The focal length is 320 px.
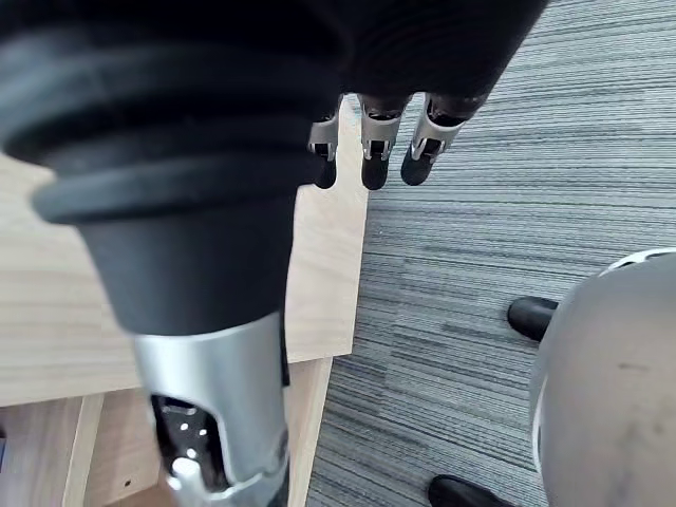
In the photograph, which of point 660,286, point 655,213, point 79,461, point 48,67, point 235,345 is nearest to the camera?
point 48,67

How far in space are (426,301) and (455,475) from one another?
30.2 centimetres

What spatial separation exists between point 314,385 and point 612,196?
0.62 metres

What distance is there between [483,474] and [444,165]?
0.57 metres

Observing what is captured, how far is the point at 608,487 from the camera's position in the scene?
0.14 m

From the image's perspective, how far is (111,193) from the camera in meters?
0.05

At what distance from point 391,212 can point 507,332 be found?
31.7 centimetres

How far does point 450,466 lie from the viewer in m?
0.55

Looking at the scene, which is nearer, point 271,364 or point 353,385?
point 271,364

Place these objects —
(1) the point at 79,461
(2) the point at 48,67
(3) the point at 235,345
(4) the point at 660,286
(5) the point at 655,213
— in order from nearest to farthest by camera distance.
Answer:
1. (2) the point at 48,67
2. (3) the point at 235,345
3. (4) the point at 660,286
4. (1) the point at 79,461
5. (5) the point at 655,213

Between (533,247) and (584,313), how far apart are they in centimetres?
43.5

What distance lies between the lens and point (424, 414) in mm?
582

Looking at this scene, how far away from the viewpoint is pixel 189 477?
64mm

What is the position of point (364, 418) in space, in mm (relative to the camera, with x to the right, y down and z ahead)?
(70, 303, 628)

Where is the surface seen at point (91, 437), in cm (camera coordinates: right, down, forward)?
(-22.7, 16.4, 29.9)

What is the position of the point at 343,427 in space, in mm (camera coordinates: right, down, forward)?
(29, 328, 643)

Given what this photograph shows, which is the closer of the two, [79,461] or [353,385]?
[79,461]

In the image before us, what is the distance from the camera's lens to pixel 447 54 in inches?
2.64

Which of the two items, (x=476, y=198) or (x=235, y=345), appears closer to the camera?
(x=235, y=345)

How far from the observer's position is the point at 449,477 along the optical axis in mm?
545

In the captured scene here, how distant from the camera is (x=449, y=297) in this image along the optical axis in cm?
59.8

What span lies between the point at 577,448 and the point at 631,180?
0.55m

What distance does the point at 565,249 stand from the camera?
0.53m
